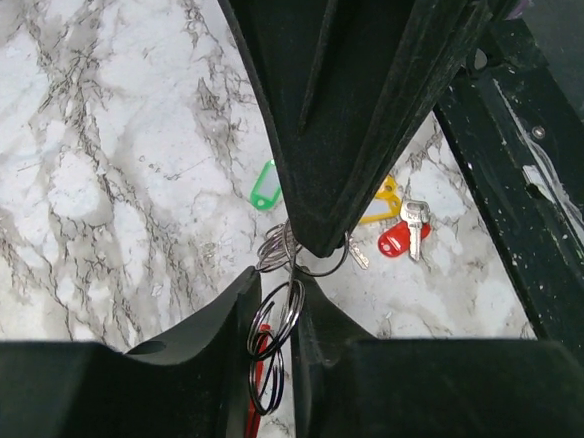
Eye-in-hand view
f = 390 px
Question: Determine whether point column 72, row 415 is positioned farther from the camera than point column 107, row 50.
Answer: Nope

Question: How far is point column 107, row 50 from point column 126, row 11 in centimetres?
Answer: 5.5

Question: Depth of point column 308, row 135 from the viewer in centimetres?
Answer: 11.1

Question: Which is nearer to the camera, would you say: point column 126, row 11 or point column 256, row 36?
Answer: point column 256, row 36

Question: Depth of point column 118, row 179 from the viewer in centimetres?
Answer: 34.2

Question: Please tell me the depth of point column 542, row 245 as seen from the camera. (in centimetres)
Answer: 32.1

